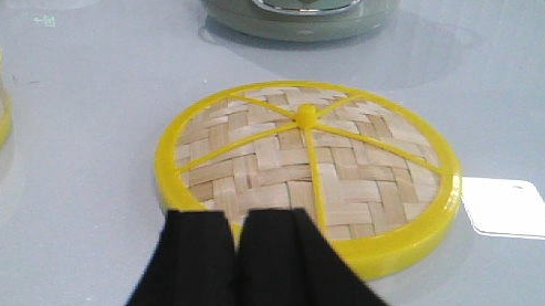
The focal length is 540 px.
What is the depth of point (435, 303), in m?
0.306
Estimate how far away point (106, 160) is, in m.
0.420
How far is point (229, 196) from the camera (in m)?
0.347
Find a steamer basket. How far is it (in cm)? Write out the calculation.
Pixel: (336, 151)
Endpoints: (173, 121), (455, 214)
Size in the image = √((455 − 173)² + (214 − 121)²) = 297 px
True size ≈ 21.3 cm
Distance = focal length × true size ÷ size in the image = 540 × 21.3 ÷ 297 = 38.7 cm
